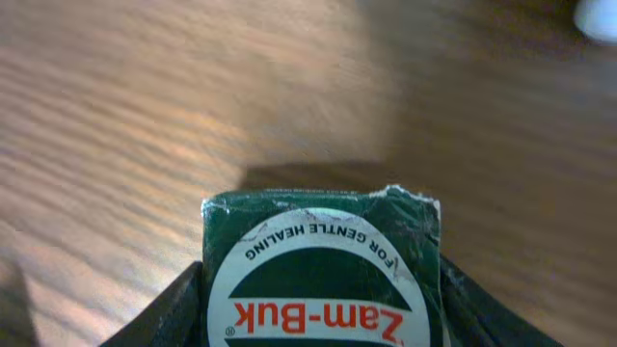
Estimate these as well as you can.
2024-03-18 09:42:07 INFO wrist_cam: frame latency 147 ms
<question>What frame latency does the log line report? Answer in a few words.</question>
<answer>147 ms</answer>
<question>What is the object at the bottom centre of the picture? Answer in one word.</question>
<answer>Box</answer>
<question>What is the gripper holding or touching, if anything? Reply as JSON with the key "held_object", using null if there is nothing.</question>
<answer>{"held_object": "green Zam-Buk box"}</answer>
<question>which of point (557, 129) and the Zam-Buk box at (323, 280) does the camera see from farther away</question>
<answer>point (557, 129)</answer>
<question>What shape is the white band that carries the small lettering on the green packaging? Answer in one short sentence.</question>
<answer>The white band is a curved arch.</answer>
